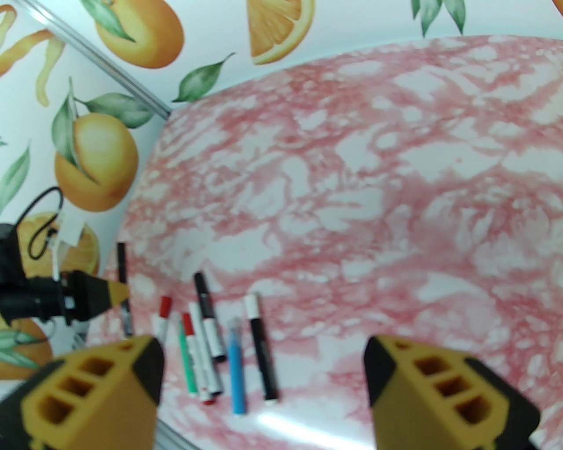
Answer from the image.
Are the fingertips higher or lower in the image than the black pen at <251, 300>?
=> Lower.
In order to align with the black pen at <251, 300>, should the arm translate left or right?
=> Left.
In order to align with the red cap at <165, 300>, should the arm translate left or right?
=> Left.
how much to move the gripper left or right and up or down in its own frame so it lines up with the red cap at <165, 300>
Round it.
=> 0.16 m to the left; 0.25 m down.
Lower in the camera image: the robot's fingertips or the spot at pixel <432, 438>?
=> The spot at pixel <432, 438>.
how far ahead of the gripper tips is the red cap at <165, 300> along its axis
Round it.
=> ~0.27 m.
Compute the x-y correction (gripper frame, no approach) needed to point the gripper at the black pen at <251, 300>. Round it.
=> 0.02 m to the left; 0.17 m down.
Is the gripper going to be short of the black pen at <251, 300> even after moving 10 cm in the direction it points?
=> Yes.
